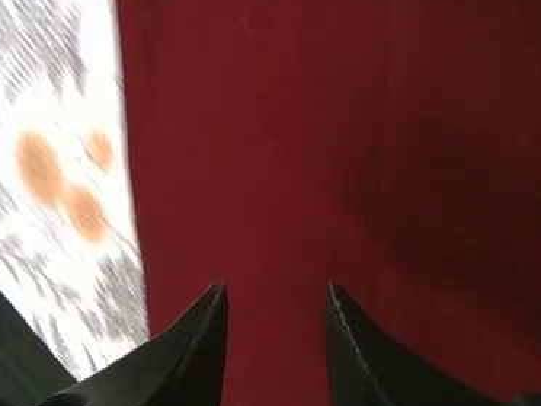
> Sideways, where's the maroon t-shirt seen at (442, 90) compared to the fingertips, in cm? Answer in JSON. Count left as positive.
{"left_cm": -4.6}
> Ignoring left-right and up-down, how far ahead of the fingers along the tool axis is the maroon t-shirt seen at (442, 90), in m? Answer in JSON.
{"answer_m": 0.046}
